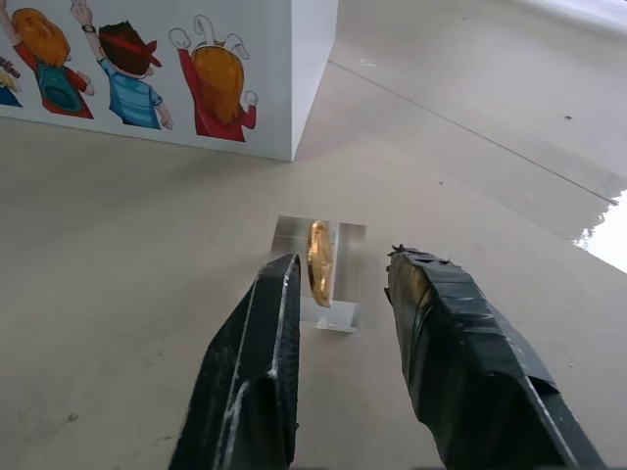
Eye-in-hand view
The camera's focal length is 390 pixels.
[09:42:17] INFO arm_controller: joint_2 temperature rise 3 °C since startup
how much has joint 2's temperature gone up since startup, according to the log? it's gone up 3 °c since startup.
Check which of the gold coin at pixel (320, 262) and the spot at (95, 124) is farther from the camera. The spot at (95, 124)
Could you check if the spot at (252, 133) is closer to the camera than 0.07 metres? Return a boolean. False
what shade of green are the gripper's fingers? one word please black
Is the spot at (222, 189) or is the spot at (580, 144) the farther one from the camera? The spot at (580, 144)
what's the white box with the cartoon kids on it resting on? the pale flat surface
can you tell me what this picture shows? a gripper with two dark fingers is over a small gold disc standing upright in a clear holder, with a white box printed with cartoon kids nearby.
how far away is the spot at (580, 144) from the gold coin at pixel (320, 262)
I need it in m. 0.176 metres
